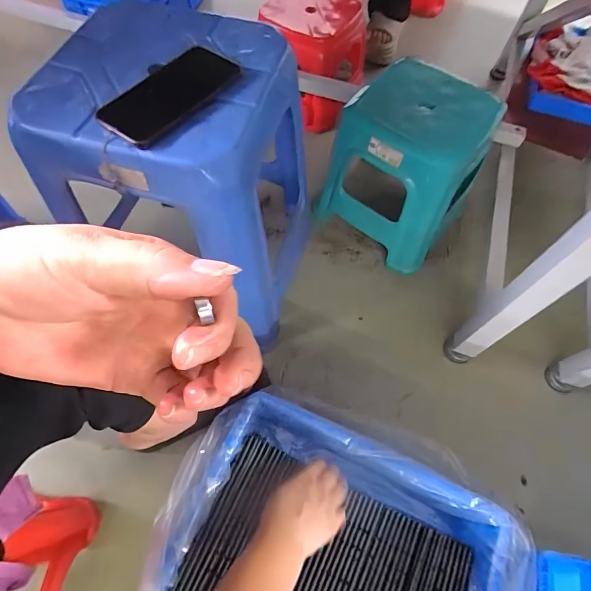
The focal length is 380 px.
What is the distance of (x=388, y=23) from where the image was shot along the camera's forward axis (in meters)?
1.044

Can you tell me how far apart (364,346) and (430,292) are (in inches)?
7.70

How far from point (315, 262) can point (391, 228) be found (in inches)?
7.05

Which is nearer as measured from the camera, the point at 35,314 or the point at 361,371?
the point at 35,314

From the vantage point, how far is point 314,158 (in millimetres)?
1129

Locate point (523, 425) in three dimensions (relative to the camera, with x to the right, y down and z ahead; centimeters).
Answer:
(41.5, 23.7, 69.4)

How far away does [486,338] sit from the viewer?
25.49 inches

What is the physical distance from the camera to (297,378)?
0.726 m

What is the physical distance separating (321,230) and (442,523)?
59.3cm

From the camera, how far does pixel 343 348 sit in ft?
2.468

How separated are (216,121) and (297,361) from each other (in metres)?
0.467

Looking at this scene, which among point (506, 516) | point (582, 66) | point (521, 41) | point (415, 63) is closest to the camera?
point (506, 516)

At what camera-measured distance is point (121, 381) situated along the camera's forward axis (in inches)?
7.70

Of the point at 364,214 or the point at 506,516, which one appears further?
the point at 364,214

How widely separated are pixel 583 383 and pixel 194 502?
0.678 m

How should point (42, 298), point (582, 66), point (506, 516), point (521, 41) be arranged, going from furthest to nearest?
point (521, 41)
point (582, 66)
point (506, 516)
point (42, 298)

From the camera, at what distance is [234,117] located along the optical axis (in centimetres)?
41.7

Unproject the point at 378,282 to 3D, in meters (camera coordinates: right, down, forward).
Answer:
(0.180, -0.029, 0.828)

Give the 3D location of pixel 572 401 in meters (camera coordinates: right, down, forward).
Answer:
(0.515, 0.197, 0.709)

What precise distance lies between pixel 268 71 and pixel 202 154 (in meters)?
0.150

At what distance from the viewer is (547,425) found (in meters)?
0.691

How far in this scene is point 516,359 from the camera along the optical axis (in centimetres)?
75.0
